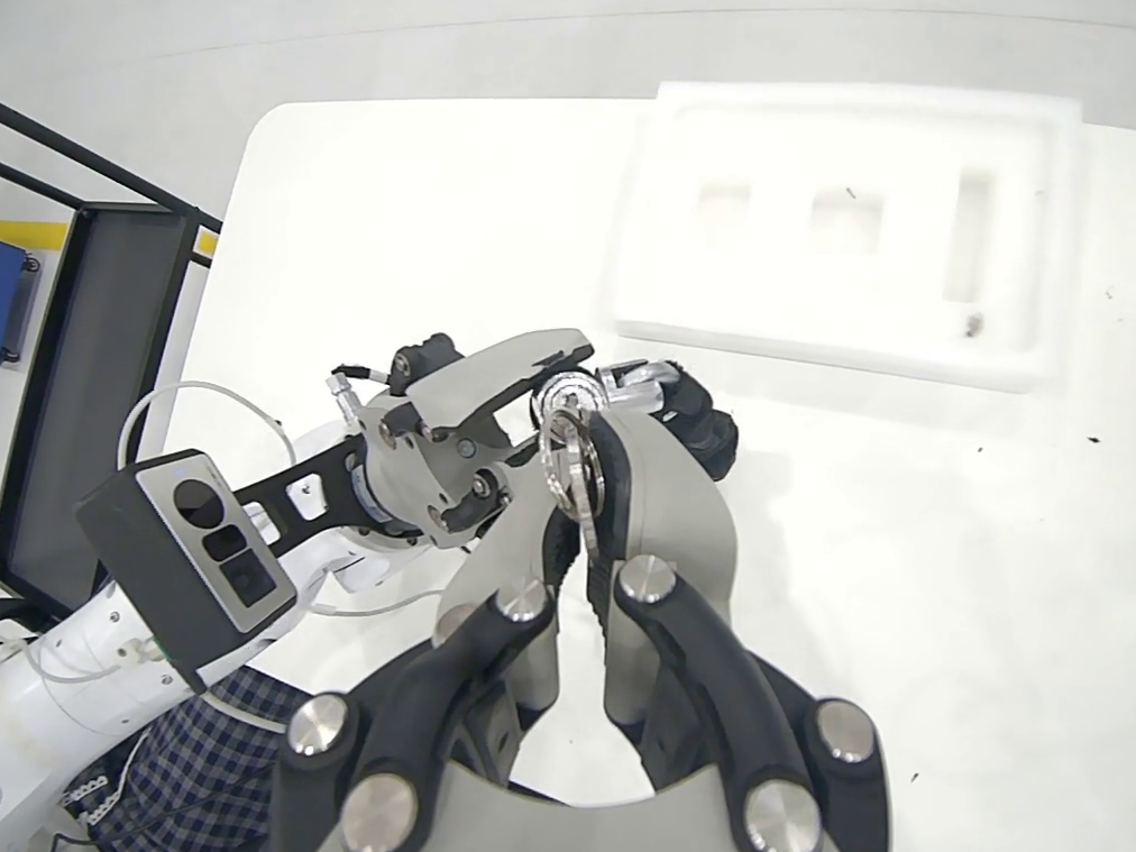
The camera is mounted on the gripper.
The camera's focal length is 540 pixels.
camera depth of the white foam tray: 385 millimeters
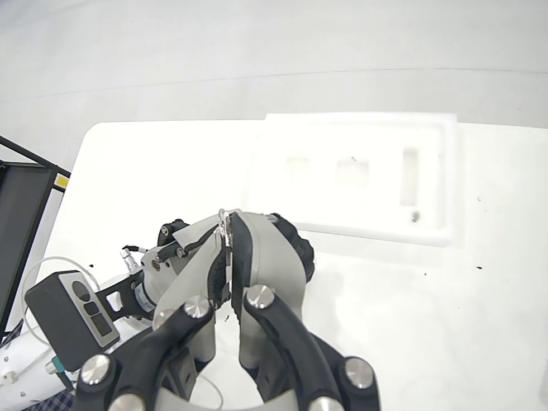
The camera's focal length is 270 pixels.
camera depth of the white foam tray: 390 millimeters
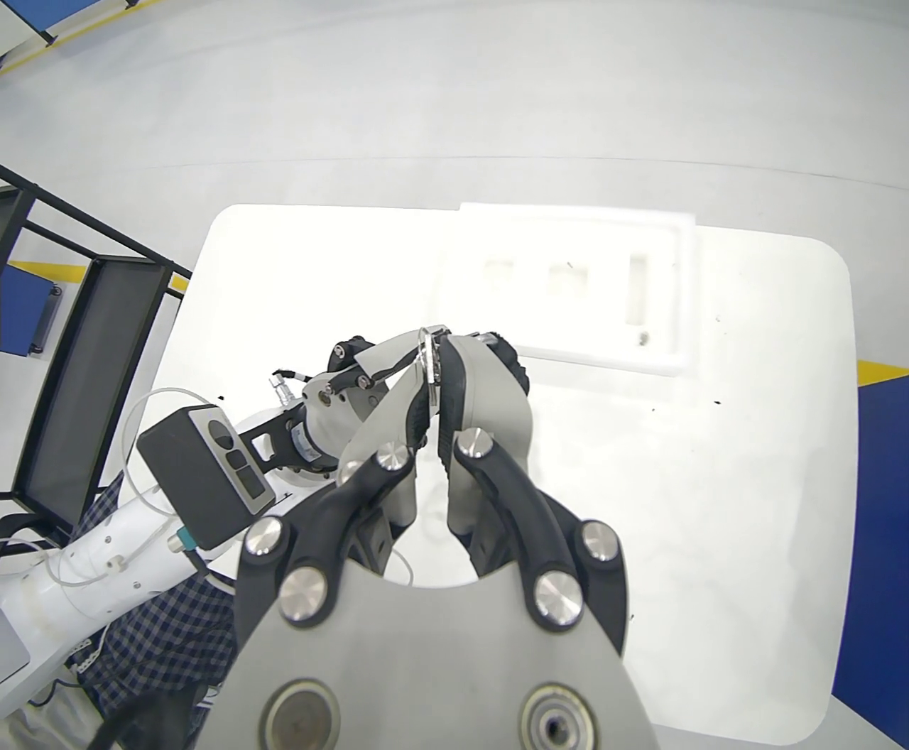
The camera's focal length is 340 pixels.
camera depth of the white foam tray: 451 millimeters
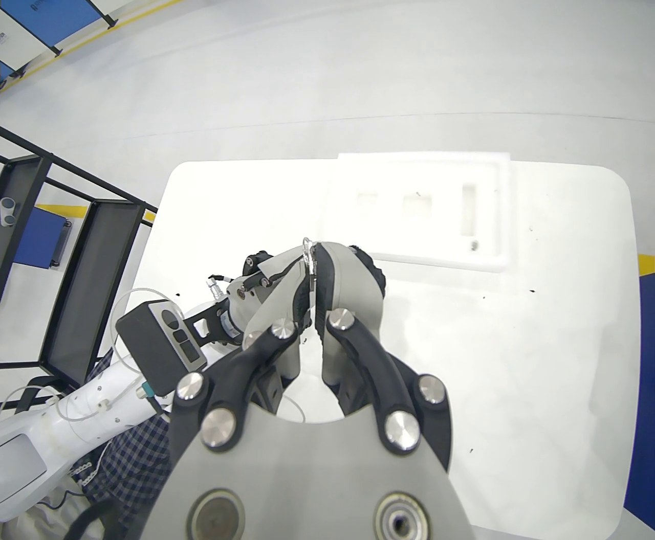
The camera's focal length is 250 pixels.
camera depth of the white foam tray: 394 millimeters
